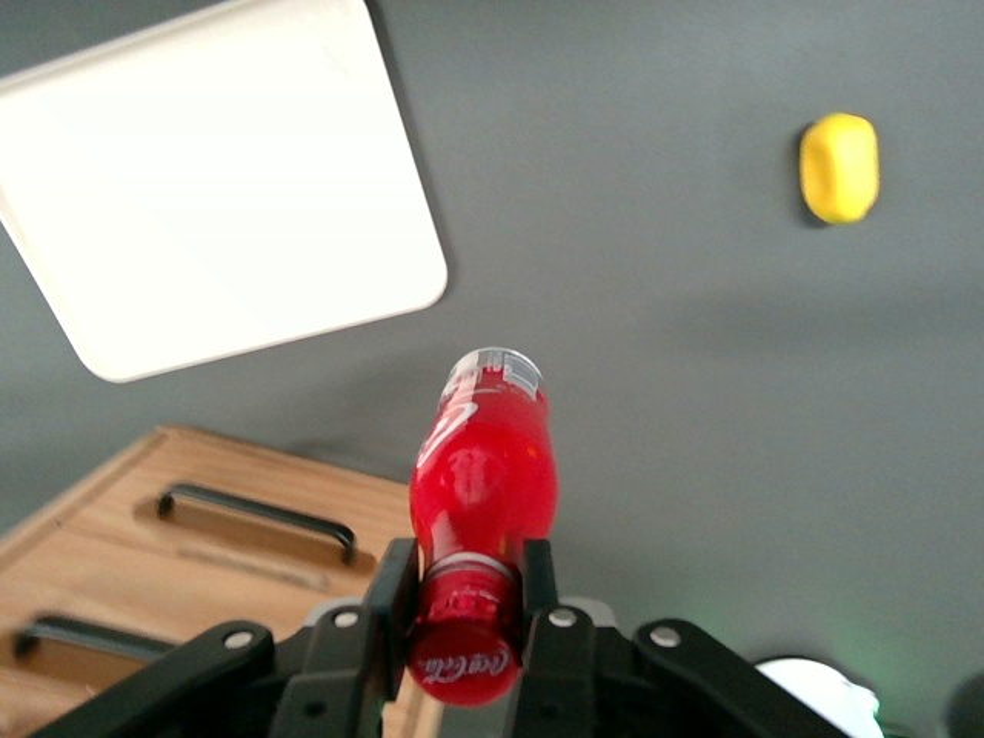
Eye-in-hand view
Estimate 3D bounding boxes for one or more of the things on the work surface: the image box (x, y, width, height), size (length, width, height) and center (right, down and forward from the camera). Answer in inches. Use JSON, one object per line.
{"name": "yellow block", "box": [800, 112, 79, 112], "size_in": [3.1, 1.8, 1.7], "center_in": [10.3, -6.1, 17.6]}

